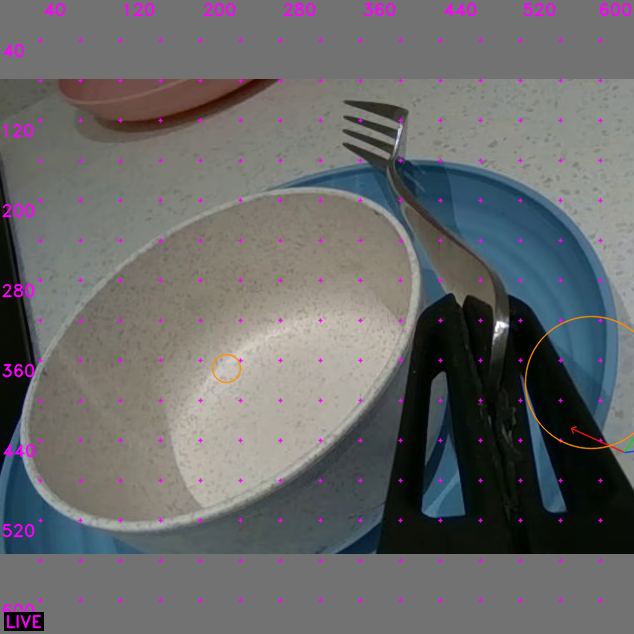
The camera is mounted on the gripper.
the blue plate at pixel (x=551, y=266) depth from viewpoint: 207 mm
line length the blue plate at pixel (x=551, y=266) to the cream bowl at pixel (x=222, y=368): 121 mm
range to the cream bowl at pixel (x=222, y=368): 243 mm
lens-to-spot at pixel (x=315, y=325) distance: 236 mm
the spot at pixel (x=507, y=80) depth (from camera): 325 mm
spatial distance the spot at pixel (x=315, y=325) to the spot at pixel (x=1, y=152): 383 mm
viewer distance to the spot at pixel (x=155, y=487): 215 mm
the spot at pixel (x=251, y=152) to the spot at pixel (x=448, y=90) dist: 113 mm
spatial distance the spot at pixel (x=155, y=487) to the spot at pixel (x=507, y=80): 254 mm
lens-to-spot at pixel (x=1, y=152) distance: 523 mm
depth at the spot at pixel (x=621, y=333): 196 mm
